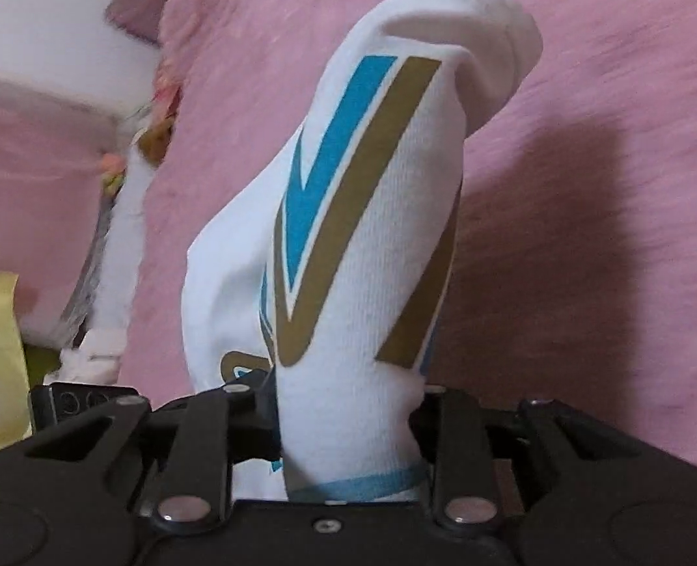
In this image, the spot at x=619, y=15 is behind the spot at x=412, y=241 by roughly 7.8 cm.
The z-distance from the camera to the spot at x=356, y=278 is 9.5 cm.
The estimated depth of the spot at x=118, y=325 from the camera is 158.2 cm.
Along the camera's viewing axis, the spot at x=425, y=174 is 9.8 cm out.
